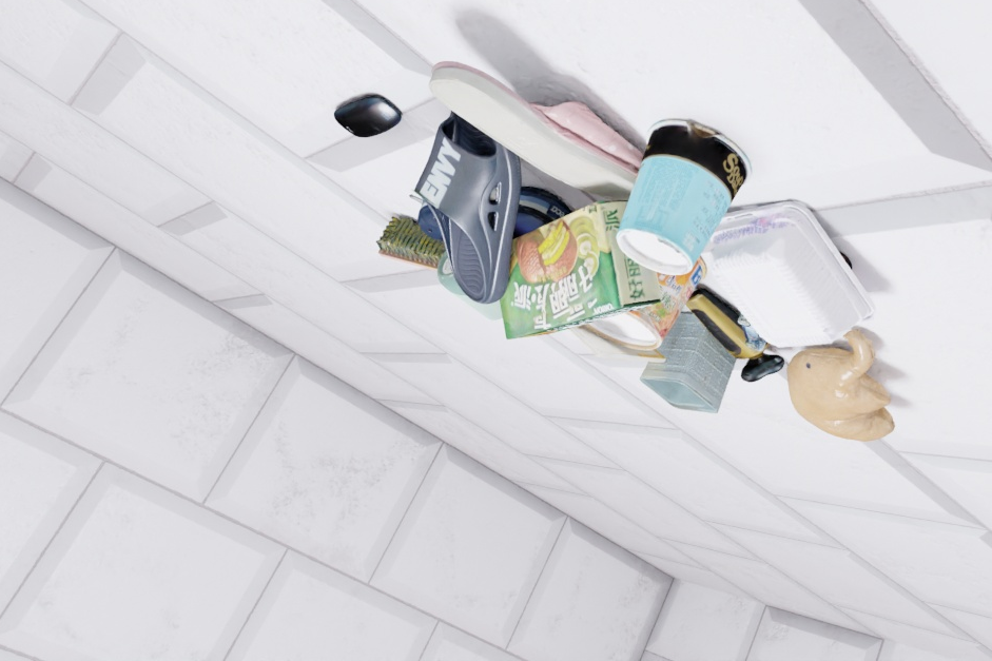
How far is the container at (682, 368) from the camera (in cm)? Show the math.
Opposite edges: (713, 335), (668, 403)
True span ≈ 11.1 cm
Apparent span = √((713 − 668)² + (403 − 335)²) = 82 px
Focal length ≈ 970 px
Depth = focal length × true span ÷ apparent span = 970 × 11.1 ÷ 82 = 131.3 cm
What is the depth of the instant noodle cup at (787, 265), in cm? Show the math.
Opposite edges: (729, 211), (832, 343)
True span ≈ 17.7 cm
Apparent span = √((832 − 729)² + (343 − 211)²) = 167 px
Depth = focal length × true span ÷ apparent span = 970 × 17.7 ÷ 167 = 102.8 cm
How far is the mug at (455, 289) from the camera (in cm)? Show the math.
Opposite edges: (438, 262), (501, 319)
True span ≈ 12.2 cm
Apparent span = √((501 − 438)² + (319 − 262)²) = 85 px
Depth = focal length × true span ÷ apparent span = 970 × 12.2 ÷ 85 = 139.2 cm
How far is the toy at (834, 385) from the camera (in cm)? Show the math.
Opposite edges: (845, 333), (882, 438)
True span ≈ 14.1 cm
Apparent span = √((882 − 845)² + (438 − 333)²) = 111 px
Depth = focal length × true span ÷ apparent span = 970 × 14.1 ÷ 111 = 123.2 cm
